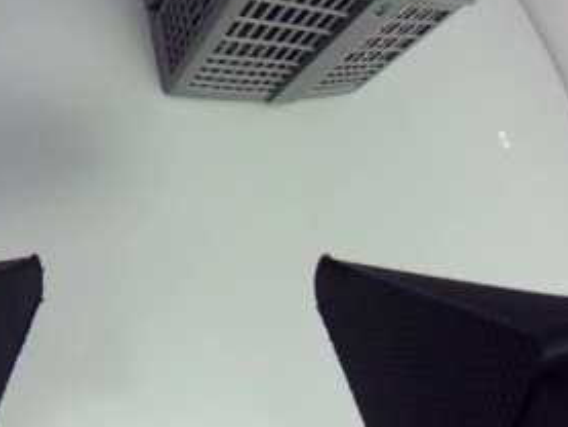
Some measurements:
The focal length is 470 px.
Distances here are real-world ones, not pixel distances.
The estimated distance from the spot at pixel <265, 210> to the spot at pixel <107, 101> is 4.1 in.
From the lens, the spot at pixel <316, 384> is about 9.8 in away.
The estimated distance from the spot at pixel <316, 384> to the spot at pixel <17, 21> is 10.4 in.
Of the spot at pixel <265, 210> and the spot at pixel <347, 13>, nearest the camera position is the spot at pixel <347, 13>.
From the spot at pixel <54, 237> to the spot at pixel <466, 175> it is 12.4 in.
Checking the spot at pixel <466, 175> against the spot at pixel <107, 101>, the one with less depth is the spot at pixel <107, 101>.
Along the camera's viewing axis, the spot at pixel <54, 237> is 7.8 in out.
